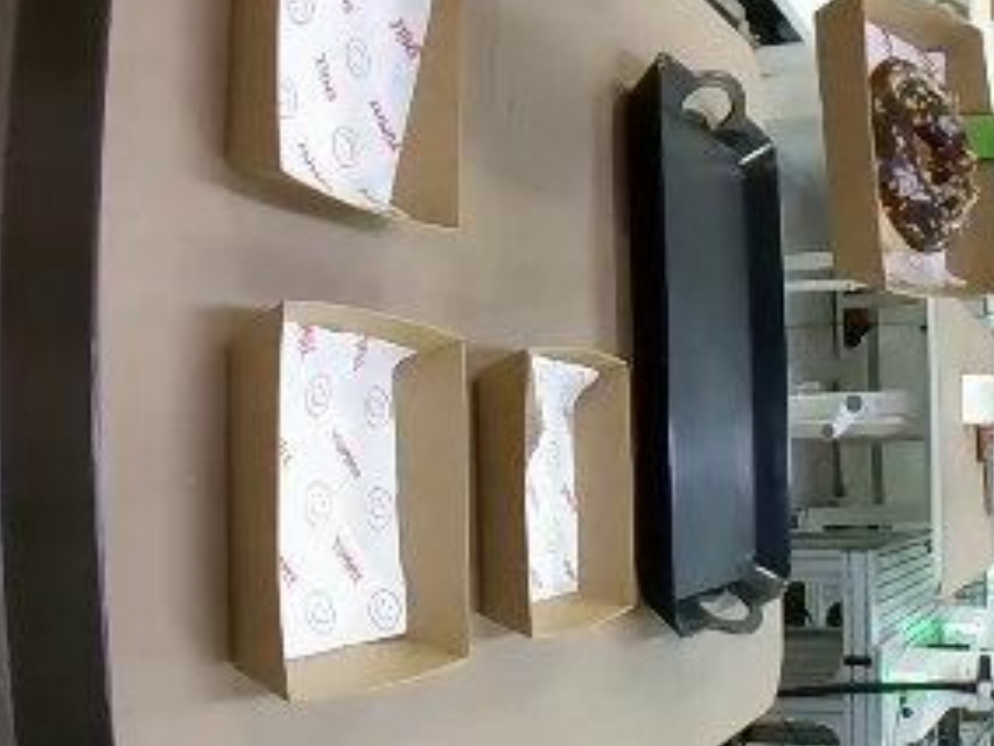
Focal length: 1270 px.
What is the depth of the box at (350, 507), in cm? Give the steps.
Actual size: about 15.6 cm
Endpoints: (348, 309), (353, 690)
Size in pixels = sqrt((353 - 348)^2 + (690 - 309)^2) = 381 px
Depth = focal length * actual size / size in pixels = 1270 * 15.6 / 381 = 52.0 cm
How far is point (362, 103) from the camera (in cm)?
52.6
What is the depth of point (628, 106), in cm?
80.9
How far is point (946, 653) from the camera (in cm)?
280.7
